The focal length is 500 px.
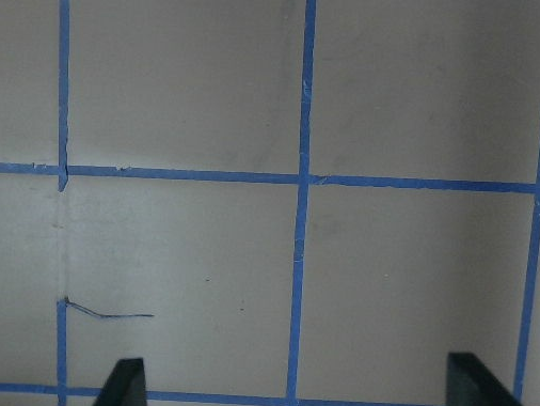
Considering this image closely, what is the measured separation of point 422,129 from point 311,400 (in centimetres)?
30.7

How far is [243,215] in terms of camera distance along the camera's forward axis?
51.2 centimetres

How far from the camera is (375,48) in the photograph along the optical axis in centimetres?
49.0

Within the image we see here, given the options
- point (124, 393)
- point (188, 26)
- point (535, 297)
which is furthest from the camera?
point (535, 297)

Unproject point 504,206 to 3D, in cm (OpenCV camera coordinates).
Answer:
(23.8, 0.4, 51.2)

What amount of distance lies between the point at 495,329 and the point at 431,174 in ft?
0.583

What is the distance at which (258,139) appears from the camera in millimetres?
502

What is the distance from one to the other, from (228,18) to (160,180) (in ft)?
0.576

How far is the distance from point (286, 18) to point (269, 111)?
0.302ft

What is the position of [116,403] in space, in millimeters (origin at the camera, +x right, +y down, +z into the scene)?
(-37, 48, 120)

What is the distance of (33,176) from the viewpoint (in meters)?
0.506

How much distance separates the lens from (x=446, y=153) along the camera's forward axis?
1.653 feet

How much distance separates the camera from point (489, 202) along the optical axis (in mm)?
511

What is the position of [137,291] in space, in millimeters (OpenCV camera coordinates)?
(-140, 93, 523)

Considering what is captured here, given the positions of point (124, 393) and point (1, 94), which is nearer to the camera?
point (124, 393)

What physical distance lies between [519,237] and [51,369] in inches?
20.15

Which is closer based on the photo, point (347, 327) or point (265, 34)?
point (265, 34)

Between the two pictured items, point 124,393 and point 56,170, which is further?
point 56,170

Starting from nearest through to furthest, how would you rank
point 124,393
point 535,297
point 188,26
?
1. point 124,393
2. point 188,26
3. point 535,297

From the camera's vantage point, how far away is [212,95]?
49.5cm

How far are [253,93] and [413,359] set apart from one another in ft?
1.065

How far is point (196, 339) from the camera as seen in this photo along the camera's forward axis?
531mm

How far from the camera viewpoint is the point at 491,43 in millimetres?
489
